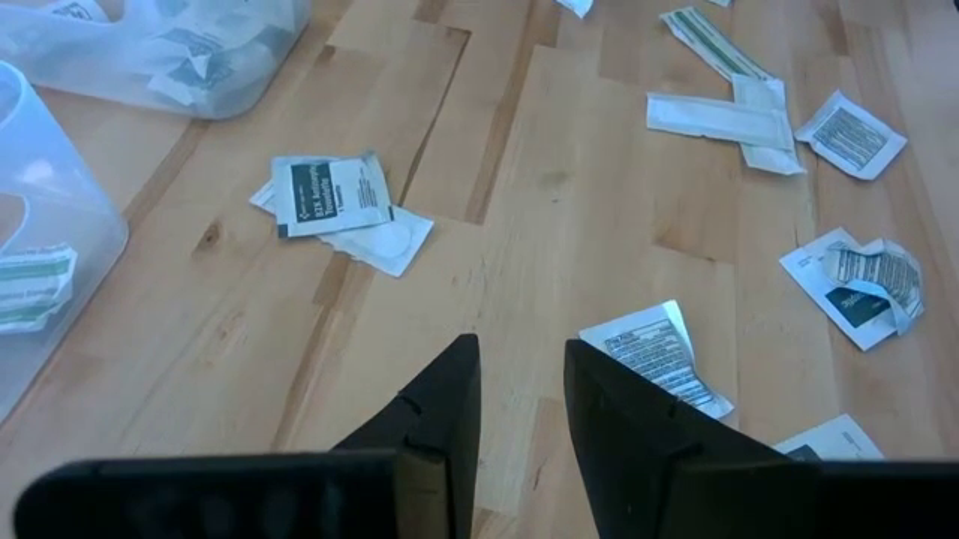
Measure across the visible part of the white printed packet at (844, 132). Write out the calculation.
Actual span ≈ 5.1 cm
Edge pixels: (816, 113), (888, 164)
Apparent span = √((888 - 816)² + (164 - 113)²) = 88 px
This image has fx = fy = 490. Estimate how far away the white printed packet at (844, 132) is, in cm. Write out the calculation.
Distance = focal length × actual span / apparent span = 490 × 5.1 / 88 = 28.4 cm
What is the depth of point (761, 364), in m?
0.223
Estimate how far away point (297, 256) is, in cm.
23.4
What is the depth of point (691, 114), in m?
0.301
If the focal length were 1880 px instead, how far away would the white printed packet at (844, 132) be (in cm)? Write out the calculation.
Distance = focal length × actual span / apparent span = 1880 × 5.1 / 88 = 109.0 cm
